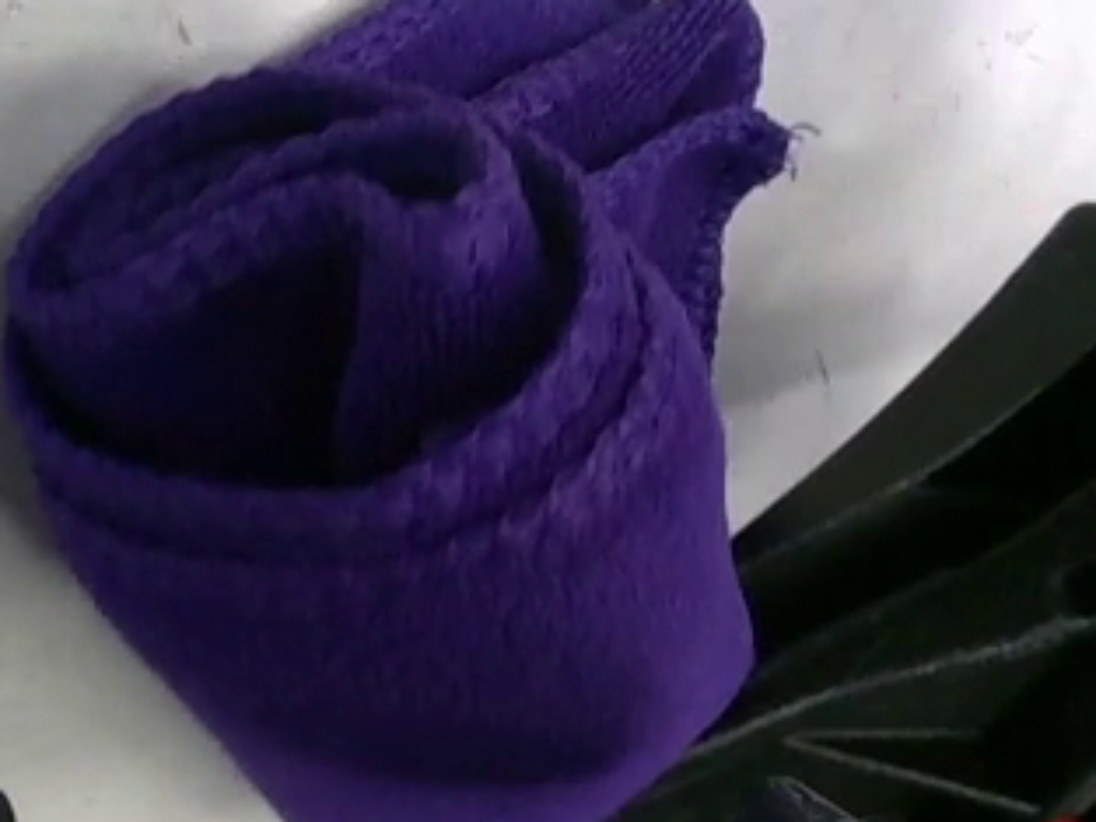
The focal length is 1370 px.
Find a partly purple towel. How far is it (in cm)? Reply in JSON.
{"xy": [365, 323], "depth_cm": 12.7}
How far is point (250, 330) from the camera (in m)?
0.13
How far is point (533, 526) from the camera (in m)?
0.13
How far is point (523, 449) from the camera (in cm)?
12.8
